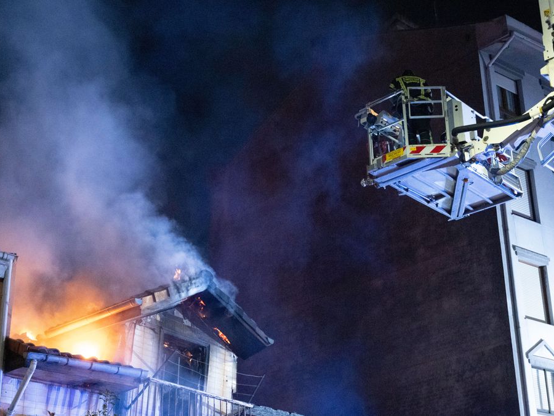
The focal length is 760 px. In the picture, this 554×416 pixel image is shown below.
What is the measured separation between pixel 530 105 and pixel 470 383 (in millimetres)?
8263

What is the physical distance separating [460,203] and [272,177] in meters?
16.1

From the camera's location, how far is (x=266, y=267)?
25351mm

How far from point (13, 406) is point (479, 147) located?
733 cm

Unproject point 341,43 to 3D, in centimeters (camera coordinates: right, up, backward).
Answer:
(214, 548, -2521)

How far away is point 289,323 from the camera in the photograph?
947 inches

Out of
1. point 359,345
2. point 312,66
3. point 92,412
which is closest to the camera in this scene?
point 92,412

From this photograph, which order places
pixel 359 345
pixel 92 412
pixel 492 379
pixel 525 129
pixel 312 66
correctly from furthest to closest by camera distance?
pixel 312 66 > pixel 359 345 > pixel 492 379 > pixel 92 412 > pixel 525 129

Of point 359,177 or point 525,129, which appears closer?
point 525,129

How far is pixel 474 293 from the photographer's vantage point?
63.3 ft

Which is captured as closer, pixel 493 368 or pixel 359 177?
pixel 493 368

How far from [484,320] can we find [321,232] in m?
6.71

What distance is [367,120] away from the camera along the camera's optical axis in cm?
1010

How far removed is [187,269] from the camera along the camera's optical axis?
21.0 meters

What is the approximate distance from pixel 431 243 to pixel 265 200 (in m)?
7.28

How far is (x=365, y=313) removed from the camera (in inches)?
868

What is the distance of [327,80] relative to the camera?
25401mm

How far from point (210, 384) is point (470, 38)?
12.2 metres

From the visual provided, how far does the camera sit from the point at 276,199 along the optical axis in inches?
1019

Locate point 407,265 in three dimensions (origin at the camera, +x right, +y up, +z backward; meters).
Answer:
(3.66, -1.61, -21.25)

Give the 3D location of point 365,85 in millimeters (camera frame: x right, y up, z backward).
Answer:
(2813, 3881, -24073)

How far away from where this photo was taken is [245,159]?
27706 millimetres

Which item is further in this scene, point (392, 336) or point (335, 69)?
point (335, 69)
